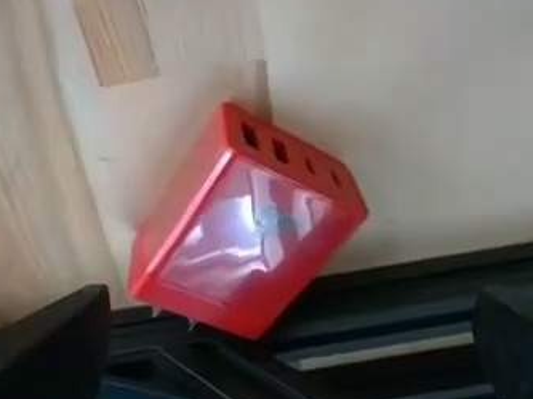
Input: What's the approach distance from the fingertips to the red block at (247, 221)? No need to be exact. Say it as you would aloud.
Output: one inch
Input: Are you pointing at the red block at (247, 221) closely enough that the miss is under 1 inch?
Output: yes
